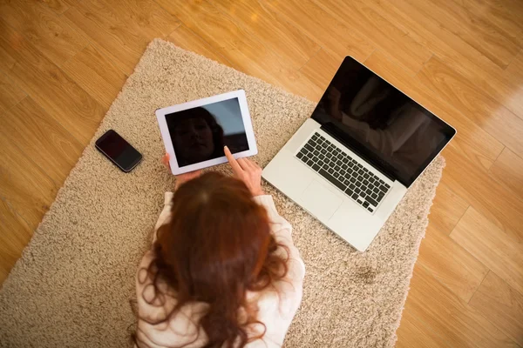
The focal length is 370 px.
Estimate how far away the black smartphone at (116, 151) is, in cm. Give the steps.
Opposite edges: (101, 135), (136, 166)
True size across the line of sight ~ 15.4 cm
Apparent size = sqrt((136 - 101)**2 + (166 - 135)**2) = 47 px
Distance = focal length * true size / apparent size = 370 * 15.4 / 47 = 121.2 cm
